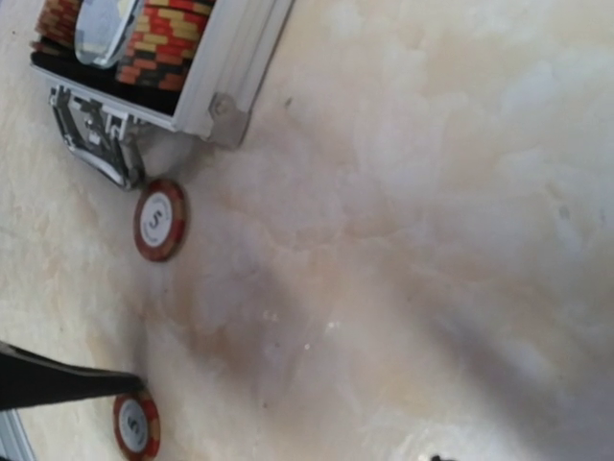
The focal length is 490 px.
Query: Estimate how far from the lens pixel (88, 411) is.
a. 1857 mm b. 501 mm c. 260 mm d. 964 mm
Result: c. 260 mm
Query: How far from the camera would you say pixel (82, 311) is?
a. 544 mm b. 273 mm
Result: b. 273 mm
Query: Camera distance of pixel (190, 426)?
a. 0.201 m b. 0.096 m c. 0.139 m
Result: a. 0.201 m
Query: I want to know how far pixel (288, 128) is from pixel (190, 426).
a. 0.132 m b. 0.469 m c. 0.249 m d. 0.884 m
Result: a. 0.132 m
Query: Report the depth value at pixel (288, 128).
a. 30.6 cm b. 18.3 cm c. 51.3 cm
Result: b. 18.3 cm
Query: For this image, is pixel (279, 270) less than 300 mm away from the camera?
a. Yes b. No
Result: a. Yes
